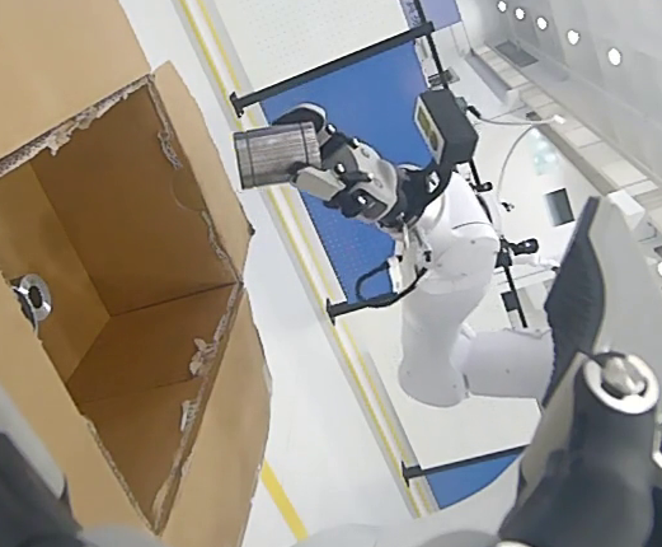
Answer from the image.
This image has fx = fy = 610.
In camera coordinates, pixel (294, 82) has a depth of 3.3 m.
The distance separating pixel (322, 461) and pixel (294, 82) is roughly 2.0 m.
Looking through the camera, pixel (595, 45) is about 7.4 m away.
